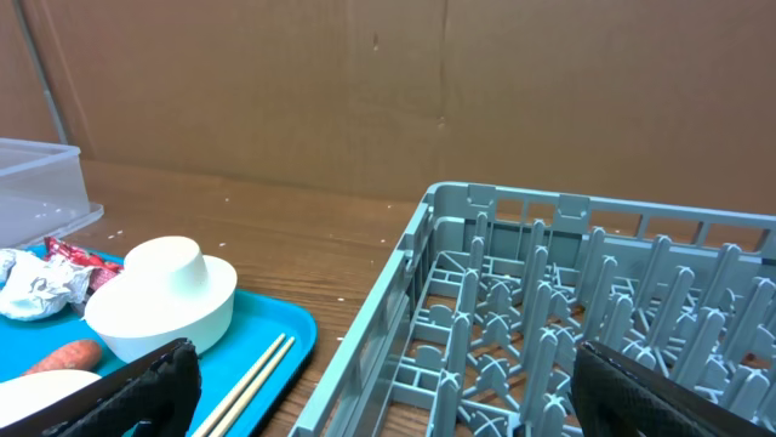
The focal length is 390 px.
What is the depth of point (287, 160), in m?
0.69
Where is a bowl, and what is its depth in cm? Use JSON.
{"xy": [165, 302], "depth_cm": 31.9}
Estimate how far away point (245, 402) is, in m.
0.29
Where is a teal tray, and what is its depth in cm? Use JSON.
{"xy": [264, 316], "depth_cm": 38.8}
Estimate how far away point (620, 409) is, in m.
0.08
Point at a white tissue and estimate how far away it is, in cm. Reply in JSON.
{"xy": [46, 284], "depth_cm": 36.8}
